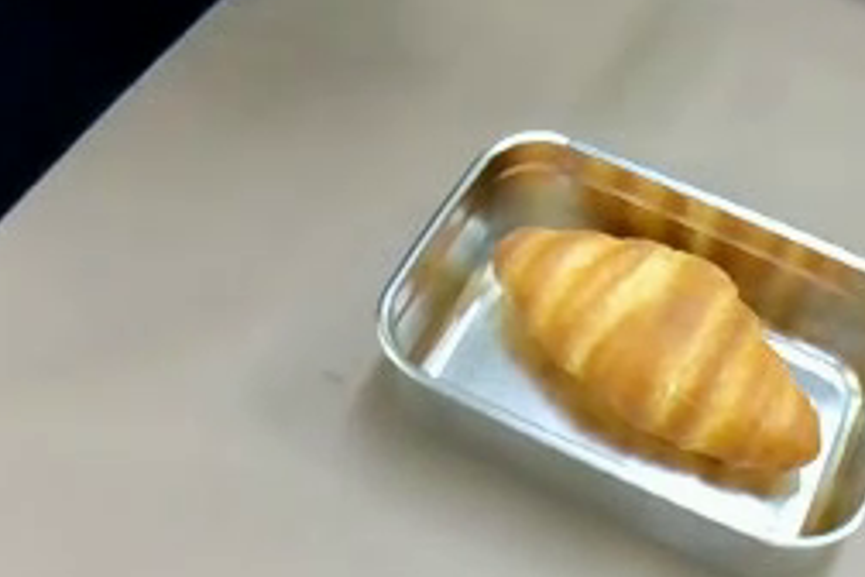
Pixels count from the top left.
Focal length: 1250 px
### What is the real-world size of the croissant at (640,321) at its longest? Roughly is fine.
13 centimeters

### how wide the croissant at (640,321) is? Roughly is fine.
7 centimeters

